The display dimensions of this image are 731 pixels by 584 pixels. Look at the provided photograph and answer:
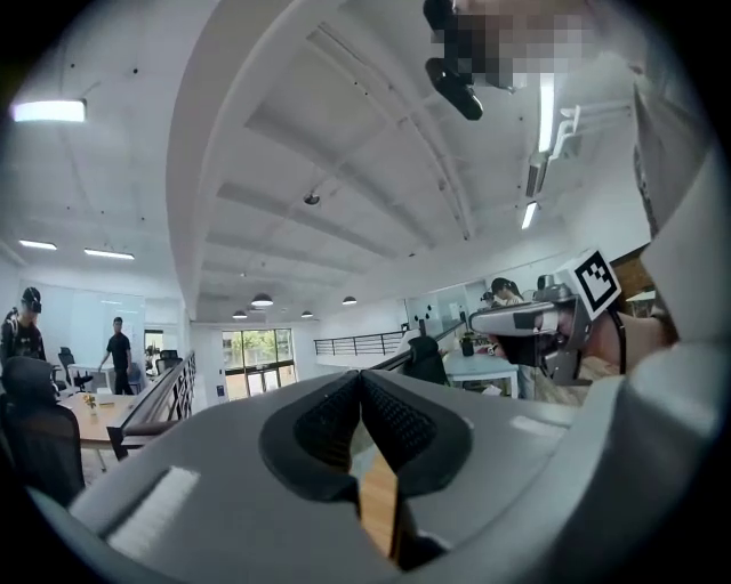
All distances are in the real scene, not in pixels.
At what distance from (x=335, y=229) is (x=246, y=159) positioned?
2.521m

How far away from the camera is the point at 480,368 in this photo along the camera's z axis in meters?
1.261

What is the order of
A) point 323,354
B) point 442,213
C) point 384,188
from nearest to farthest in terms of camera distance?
1. point 384,188
2. point 442,213
3. point 323,354

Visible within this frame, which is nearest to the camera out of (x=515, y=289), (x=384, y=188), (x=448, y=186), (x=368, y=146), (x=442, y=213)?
(x=515, y=289)

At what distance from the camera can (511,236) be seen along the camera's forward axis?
401.5 cm

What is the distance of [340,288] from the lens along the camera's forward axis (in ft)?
25.713

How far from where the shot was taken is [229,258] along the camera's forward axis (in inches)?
161.32

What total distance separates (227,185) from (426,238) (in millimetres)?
5201

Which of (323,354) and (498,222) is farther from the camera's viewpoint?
(323,354)

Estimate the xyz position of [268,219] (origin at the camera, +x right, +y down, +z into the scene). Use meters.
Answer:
(-1.985, -1.507, 3.320)

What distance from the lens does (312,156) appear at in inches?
78.41

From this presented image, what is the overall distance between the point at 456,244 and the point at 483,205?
1879mm

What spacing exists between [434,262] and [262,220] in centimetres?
522.8

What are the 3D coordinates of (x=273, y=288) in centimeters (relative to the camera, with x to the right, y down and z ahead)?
(-352.2, -3.9, 651.3)

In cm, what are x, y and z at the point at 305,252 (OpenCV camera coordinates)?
(-168.4, -111.1, 504.5)

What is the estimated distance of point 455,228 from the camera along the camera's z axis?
460.2 cm

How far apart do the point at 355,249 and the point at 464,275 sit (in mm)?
3544

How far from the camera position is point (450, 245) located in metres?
5.267

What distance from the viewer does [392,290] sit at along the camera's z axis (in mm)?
6447

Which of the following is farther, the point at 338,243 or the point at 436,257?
the point at 436,257

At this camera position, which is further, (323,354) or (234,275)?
(323,354)

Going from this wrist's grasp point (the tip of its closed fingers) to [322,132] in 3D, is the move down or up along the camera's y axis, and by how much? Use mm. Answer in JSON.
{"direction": "up", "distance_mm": 2094}

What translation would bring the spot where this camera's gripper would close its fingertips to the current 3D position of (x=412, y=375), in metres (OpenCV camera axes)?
(0.338, 0.527, 0.938)

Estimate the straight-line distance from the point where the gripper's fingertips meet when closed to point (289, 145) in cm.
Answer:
265.0

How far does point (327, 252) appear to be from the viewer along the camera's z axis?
208.95 inches

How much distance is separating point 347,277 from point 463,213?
16.698 ft

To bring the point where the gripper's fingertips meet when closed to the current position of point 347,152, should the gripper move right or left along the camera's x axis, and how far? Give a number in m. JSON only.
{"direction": "left", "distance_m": 0.197}
